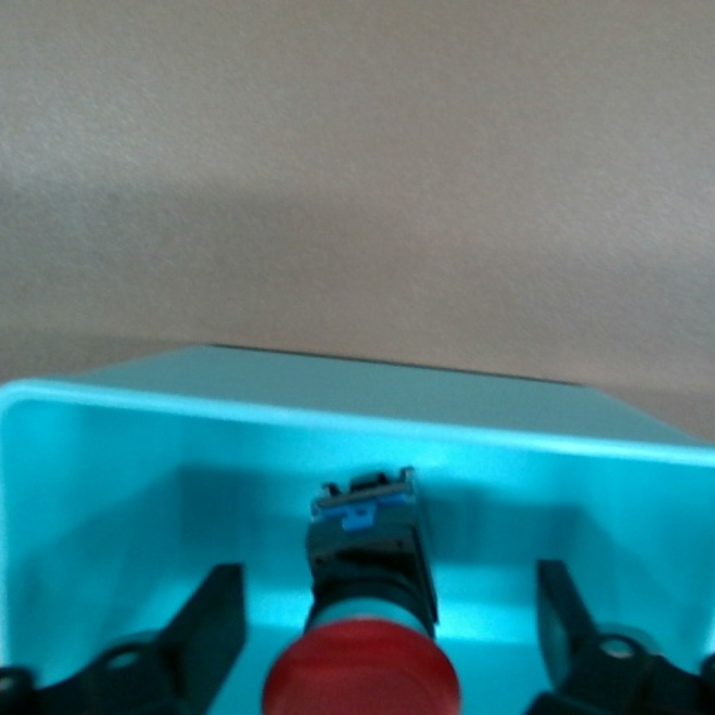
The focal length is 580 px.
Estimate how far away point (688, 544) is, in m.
0.127
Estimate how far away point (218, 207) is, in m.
0.163
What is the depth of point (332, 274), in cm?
16.9
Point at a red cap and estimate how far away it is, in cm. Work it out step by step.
Position in the image: (370, 666)
Edges: (273, 666), (452, 666)
Apparent size = 452 − 273 = 179 px
Real size ≈ 3.4 cm
Depth = focal length × real size ÷ apparent size = 580 × 3.4 ÷ 179 = 11.0 cm
